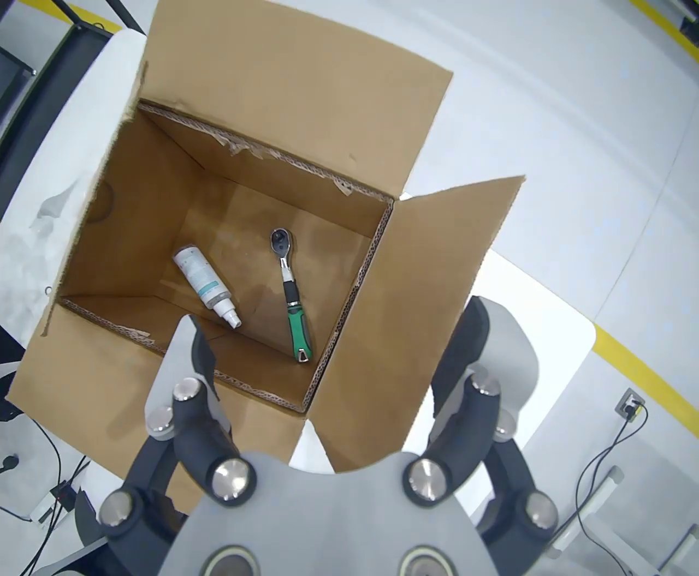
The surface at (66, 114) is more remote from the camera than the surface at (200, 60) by 184 millimetres.
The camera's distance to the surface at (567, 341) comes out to 407 millimetres.
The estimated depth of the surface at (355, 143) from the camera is 238 millimetres.
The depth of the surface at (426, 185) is 1023 millimetres.
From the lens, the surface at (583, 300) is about 1034 millimetres away.
